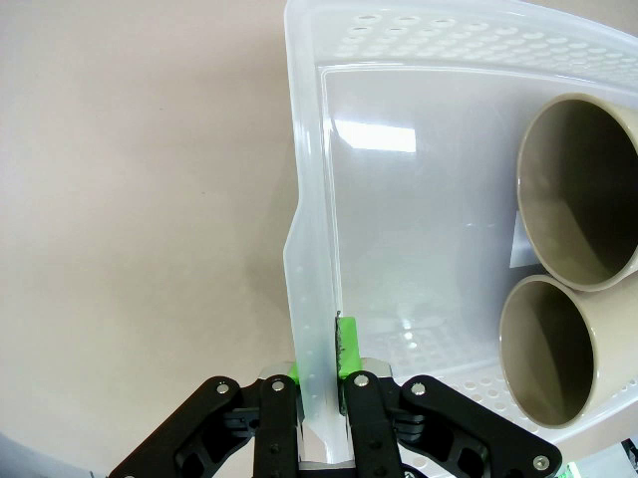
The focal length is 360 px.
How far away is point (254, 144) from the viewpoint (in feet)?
0.592

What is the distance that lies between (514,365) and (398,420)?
12.3 centimetres

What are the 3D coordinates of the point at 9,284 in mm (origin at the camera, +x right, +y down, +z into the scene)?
(-243, 31, 208)

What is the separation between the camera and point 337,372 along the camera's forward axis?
0.119m

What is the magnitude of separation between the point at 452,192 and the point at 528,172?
4.4cm

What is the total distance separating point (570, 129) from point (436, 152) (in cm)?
7.5

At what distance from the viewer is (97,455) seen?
0.279m

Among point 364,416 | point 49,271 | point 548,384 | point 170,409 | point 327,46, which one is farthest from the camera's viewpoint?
point 170,409

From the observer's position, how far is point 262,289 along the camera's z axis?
0.209m

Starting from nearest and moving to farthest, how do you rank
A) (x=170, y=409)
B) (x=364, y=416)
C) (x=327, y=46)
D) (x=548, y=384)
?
(x=364, y=416), (x=327, y=46), (x=548, y=384), (x=170, y=409)

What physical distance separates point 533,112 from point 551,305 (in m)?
0.110

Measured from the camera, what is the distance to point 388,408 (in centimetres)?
9.4

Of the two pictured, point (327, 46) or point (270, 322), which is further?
point (270, 322)

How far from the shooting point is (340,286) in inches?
7.95

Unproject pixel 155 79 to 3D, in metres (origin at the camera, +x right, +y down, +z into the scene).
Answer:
(-0.087, -0.088, 0.166)

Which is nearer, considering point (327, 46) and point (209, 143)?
point (327, 46)

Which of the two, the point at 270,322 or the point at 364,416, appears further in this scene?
the point at 270,322

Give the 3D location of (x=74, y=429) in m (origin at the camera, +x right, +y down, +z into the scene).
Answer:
(-0.242, 0.184, 0.265)

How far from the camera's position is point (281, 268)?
0.204 m

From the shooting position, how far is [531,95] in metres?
0.161

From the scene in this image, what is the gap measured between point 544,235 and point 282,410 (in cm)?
15.5

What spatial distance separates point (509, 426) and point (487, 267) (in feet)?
0.445

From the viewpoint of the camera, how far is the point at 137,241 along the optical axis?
197 mm
